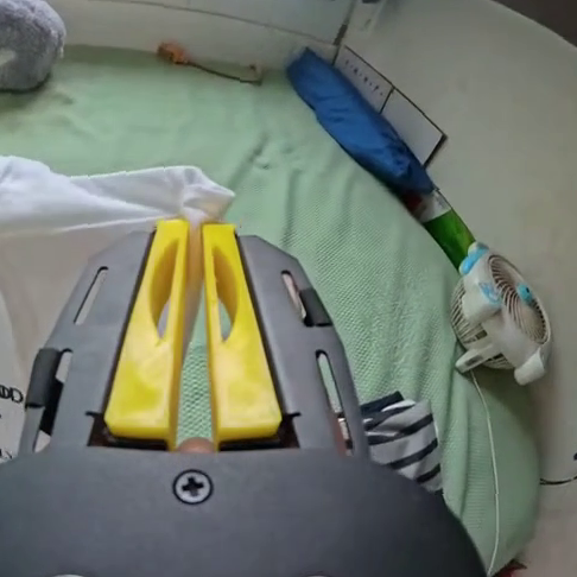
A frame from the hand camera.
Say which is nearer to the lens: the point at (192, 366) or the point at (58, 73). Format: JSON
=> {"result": "point at (192, 366)"}
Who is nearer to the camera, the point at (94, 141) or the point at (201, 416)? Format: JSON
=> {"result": "point at (201, 416)"}
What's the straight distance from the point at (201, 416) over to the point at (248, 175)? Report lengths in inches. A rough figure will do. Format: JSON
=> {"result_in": 19}
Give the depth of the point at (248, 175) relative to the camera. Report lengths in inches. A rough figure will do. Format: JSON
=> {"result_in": 26}
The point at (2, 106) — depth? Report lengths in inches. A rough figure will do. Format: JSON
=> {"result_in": 20}
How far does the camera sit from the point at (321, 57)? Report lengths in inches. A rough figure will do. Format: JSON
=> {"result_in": 40}
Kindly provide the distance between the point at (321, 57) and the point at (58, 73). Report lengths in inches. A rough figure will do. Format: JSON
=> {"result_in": 35}
